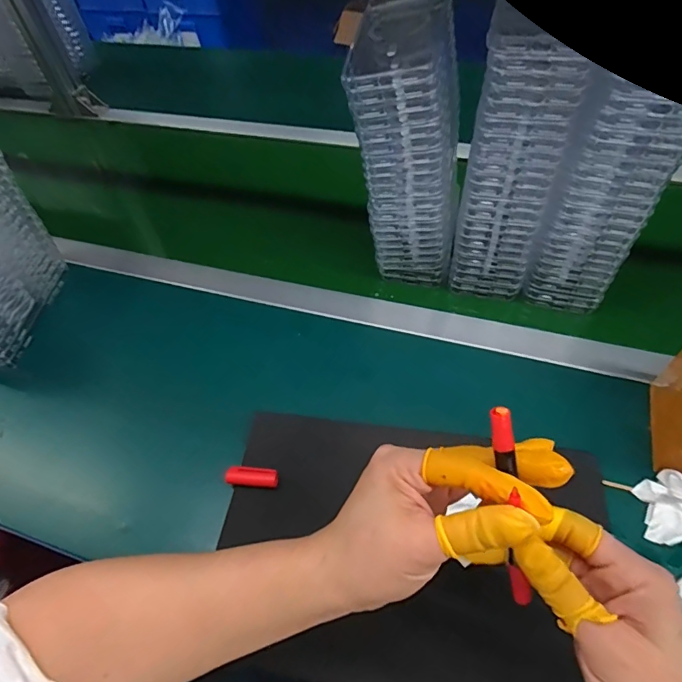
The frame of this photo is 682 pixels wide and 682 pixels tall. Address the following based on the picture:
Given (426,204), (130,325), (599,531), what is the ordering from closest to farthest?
(599,531) < (426,204) < (130,325)

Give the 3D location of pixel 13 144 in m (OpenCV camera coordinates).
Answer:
(-0.677, -0.406, 0.934)

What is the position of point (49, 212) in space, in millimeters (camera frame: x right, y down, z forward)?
(-707, -312, 1098)

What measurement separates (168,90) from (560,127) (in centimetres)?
137.0

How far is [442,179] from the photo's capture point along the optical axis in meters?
0.432

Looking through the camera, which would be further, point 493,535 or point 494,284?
point 494,284

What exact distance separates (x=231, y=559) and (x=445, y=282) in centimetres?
38.5

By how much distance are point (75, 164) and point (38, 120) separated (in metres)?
0.132

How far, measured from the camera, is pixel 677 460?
366 millimetres

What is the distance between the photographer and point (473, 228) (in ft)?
1.511

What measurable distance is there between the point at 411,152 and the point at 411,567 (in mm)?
347

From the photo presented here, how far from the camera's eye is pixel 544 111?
0.366m

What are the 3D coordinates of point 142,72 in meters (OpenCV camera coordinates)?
(-0.547, -0.739, 1.244)

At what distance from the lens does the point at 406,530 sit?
0.216 meters

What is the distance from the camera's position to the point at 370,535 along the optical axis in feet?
0.721

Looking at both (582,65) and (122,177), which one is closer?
(582,65)

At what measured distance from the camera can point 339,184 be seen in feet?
2.182

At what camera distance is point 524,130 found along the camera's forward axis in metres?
0.380

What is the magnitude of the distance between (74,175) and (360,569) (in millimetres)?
1022

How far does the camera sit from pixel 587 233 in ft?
1.415

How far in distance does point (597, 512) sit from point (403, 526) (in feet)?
0.800

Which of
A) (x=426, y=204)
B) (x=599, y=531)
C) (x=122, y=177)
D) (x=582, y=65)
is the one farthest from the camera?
(x=122, y=177)
